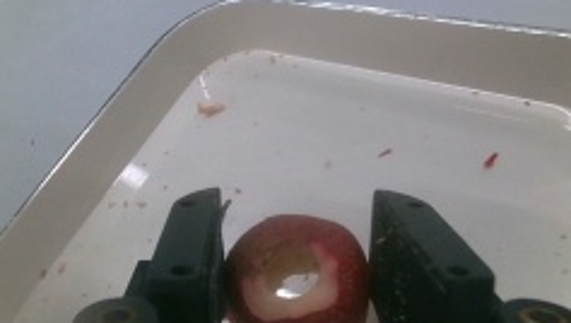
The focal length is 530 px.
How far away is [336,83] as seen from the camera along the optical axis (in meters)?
0.167

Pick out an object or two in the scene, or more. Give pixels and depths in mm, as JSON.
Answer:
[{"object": "tray", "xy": [463, 66], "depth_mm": 147}]

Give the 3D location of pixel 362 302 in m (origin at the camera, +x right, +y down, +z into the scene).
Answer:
(0.013, 0.024, 0.089)

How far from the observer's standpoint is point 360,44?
6.41 inches

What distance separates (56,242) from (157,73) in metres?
0.066

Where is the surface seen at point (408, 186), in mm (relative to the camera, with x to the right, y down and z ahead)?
(31, 7, 137)

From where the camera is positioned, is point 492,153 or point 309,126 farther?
point 309,126

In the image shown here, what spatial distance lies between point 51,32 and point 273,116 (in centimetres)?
14.6

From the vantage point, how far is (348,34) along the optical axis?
16.4 centimetres

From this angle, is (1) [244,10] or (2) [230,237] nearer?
(2) [230,237]

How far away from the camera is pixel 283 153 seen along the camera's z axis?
0.513ft

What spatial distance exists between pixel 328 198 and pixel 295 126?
1.16 inches

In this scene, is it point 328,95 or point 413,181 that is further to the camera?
point 328,95

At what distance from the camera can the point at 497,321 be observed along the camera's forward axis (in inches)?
2.59

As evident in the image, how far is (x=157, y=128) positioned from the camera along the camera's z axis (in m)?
0.180

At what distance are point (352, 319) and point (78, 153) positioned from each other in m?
0.113

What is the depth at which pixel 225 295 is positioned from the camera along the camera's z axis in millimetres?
87

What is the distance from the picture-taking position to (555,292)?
4.38 inches
